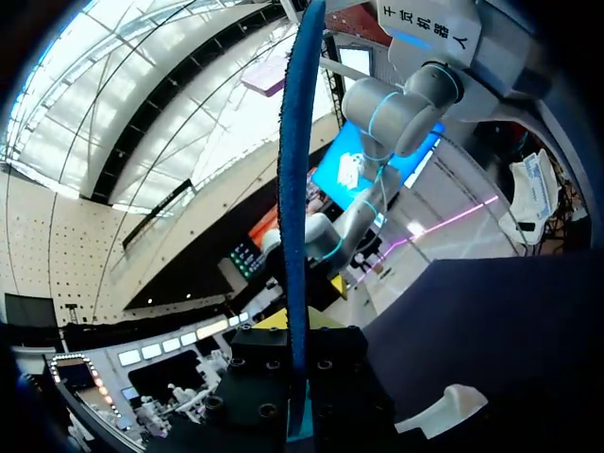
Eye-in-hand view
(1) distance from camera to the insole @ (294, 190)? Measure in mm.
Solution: 54 mm
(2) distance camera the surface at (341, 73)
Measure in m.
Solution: 1.675 m
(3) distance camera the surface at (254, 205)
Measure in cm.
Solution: 665.9 cm
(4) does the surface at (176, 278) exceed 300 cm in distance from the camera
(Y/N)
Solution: Y
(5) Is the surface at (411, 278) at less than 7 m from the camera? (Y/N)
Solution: Y
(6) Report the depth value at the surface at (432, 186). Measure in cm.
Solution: 340.9 cm
